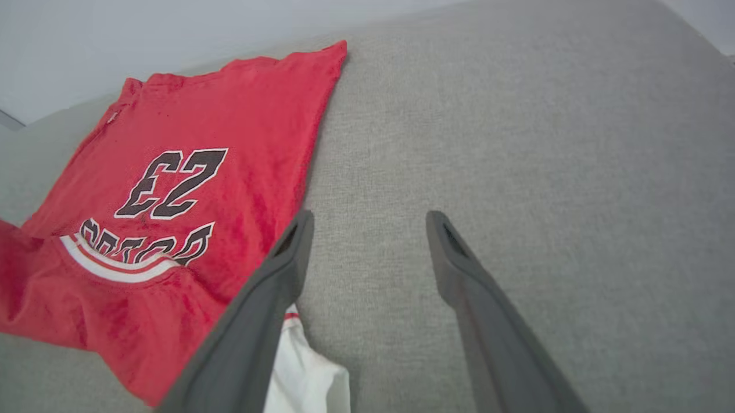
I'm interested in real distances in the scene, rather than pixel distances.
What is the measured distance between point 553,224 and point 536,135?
74 millimetres

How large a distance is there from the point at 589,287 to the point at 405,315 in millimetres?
107

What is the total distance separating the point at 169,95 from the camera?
366 mm

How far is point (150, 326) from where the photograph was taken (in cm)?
19.4

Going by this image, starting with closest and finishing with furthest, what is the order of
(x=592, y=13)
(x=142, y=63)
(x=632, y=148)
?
(x=632, y=148)
(x=592, y=13)
(x=142, y=63)

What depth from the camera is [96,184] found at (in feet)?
0.974

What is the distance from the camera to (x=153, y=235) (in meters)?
0.238

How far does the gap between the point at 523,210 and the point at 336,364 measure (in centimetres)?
15.5

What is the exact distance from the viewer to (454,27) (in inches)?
12.08

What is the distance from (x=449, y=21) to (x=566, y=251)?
10.99 inches

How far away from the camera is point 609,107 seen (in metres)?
0.213

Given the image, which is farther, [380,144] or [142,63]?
[142,63]

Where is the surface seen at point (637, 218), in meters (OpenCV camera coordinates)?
(0.168, 0.007, 0.171)

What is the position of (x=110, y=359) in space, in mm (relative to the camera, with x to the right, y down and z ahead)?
(-180, 108, 188)

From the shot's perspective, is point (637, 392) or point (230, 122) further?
point (230, 122)

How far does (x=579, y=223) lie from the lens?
0.579ft

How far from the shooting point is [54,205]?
0.298 m

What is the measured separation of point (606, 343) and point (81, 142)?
561 millimetres

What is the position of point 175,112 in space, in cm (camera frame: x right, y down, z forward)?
(-23.4, -11.5, 33.5)

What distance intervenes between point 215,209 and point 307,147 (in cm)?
9.3

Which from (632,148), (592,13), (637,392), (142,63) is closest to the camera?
(637,392)

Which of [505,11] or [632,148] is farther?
[505,11]

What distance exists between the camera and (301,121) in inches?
10.43
